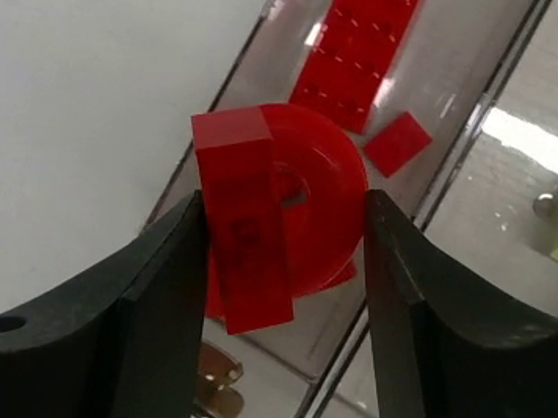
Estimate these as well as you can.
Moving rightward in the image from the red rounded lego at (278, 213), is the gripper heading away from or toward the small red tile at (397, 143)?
toward
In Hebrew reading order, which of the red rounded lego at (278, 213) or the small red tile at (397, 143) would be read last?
the red rounded lego
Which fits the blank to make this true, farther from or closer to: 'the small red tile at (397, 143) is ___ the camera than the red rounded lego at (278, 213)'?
farther from
